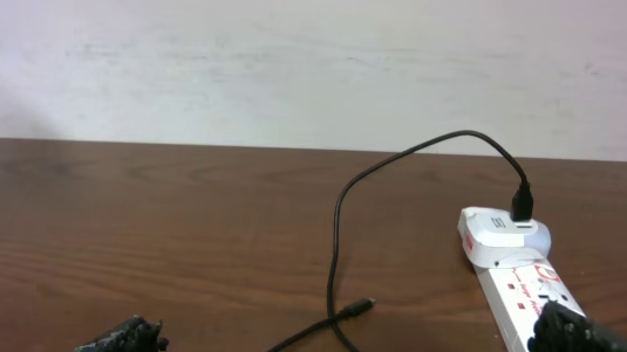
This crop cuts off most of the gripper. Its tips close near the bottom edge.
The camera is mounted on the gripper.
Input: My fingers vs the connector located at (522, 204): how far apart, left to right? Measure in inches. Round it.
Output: Right: 6 in.
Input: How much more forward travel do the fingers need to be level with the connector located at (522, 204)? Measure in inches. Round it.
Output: 9 in.
